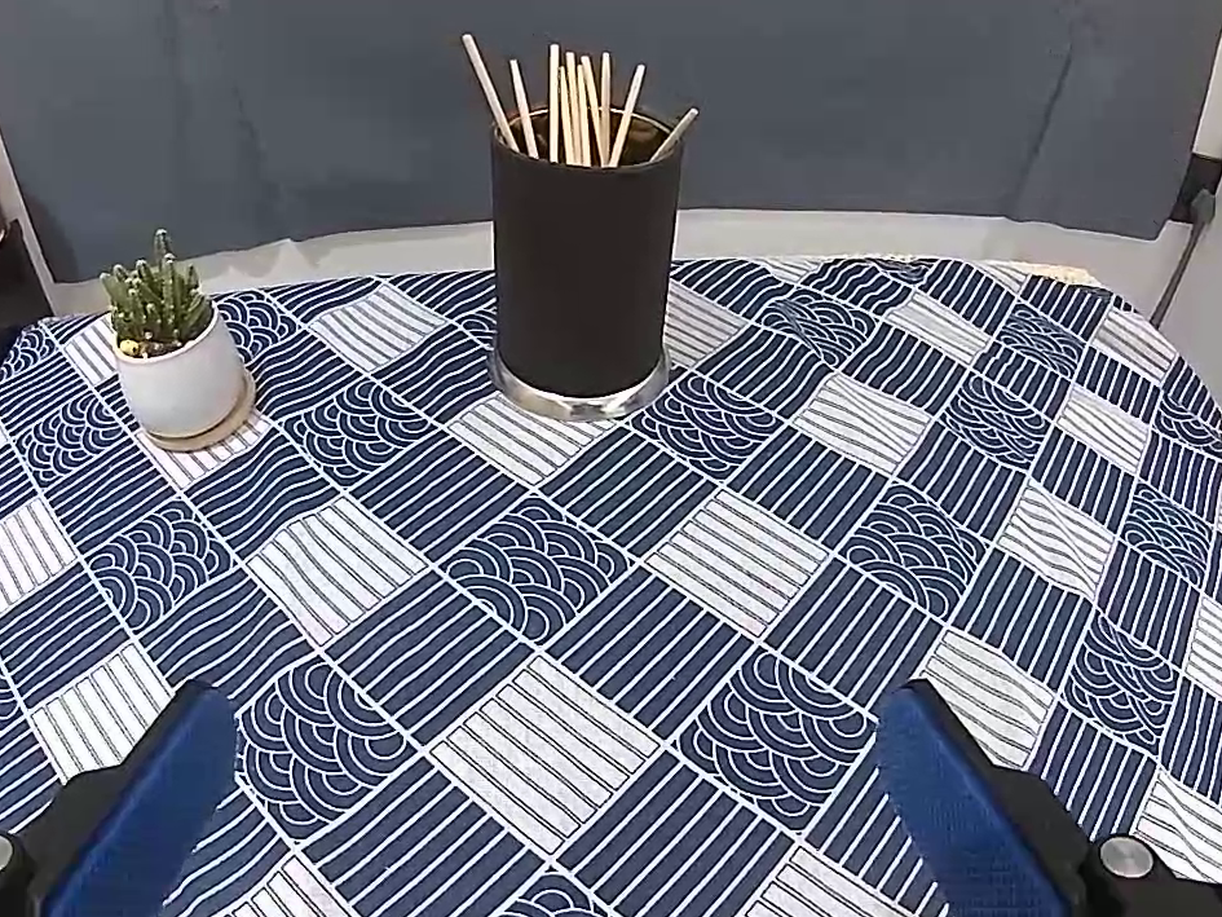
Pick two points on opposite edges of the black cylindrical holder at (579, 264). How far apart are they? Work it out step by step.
Physical span ~ 9.9 cm
Opposite edges: (495, 267), (668, 264)
Span in pixels = sqrt((668 - 495)**2 + (267 - 264)**2) = 173 px
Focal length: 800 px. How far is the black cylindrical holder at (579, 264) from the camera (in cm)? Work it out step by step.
Depth = focal length * physical span / span in pixels = 800 * 9.9 / 173 = 45.8 cm
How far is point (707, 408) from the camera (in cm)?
49.4
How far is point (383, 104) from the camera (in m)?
0.56
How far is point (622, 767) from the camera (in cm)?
33.0
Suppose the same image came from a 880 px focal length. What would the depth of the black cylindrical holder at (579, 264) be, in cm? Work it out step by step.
Depth = focal length * physical span / span in pixels = 880 * 9.9 / 173 = 50.4 cm
